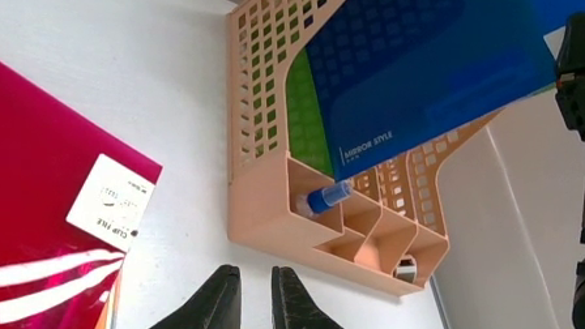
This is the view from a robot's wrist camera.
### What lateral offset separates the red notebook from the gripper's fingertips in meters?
Roughly 0.182 meters to the left for the red notebook.

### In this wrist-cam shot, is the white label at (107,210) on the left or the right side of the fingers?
It's left for the white label at (107,210).

